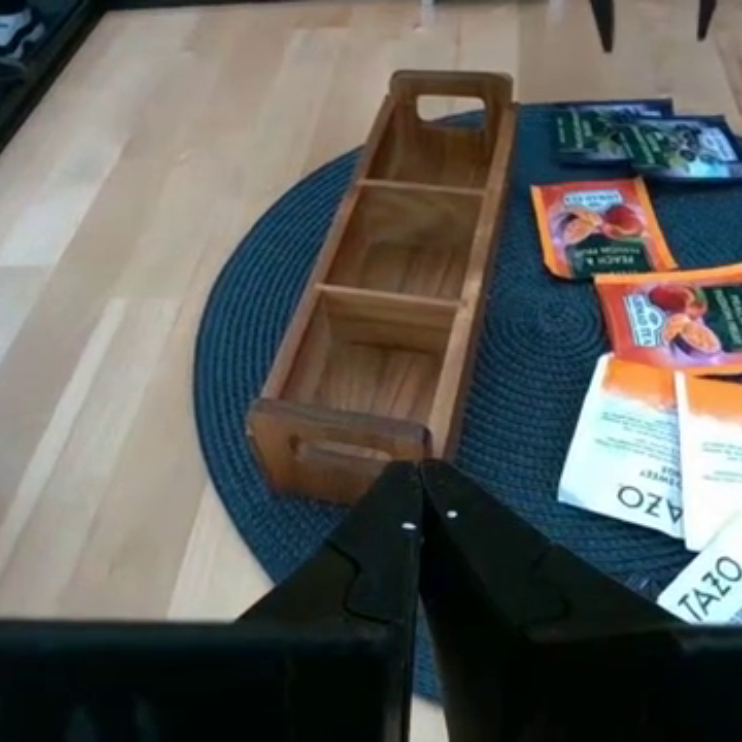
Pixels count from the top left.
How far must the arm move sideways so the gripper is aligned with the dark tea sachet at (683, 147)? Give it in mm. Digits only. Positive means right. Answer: 185
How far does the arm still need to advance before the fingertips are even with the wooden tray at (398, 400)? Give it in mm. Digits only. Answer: 189
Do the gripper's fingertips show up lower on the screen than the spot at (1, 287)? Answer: Yes.
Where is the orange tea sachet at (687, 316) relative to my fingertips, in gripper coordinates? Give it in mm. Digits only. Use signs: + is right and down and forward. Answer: (151, 28, 219)
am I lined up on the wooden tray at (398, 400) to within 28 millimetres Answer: No.
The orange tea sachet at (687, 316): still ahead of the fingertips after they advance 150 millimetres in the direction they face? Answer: Yes.
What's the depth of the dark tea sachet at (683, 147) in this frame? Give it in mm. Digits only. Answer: 398
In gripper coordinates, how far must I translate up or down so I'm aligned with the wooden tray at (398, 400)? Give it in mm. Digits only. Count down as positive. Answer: 60
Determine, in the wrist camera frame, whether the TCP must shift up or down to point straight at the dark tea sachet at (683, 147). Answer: up
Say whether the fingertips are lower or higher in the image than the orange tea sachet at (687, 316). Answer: Lower.
